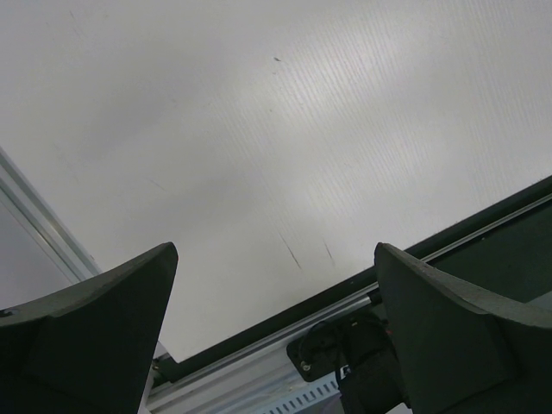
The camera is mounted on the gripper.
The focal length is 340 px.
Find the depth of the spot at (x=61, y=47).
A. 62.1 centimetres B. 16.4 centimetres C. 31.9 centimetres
C.
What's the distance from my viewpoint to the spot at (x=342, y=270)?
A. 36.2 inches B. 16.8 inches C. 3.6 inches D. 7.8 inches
B.
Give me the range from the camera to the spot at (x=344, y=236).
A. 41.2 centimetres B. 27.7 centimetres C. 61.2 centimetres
A.
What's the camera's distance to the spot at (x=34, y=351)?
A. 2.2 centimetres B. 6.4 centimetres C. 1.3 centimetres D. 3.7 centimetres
B.
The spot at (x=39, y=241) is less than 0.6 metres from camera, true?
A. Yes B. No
A.
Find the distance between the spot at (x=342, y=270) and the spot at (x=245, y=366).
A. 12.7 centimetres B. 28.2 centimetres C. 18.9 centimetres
C.
